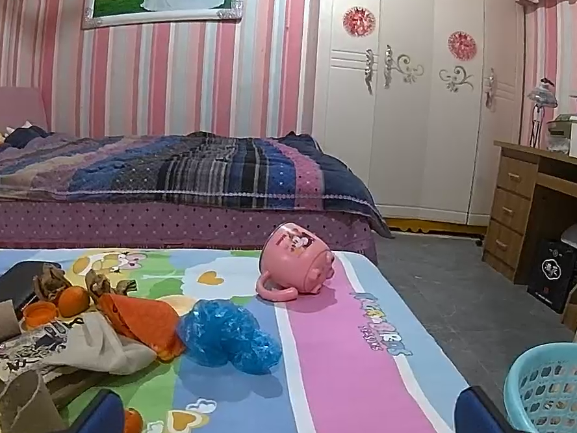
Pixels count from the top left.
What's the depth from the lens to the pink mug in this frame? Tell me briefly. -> About 0.471 metres.
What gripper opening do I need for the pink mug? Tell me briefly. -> Approximately 0.083 metres.
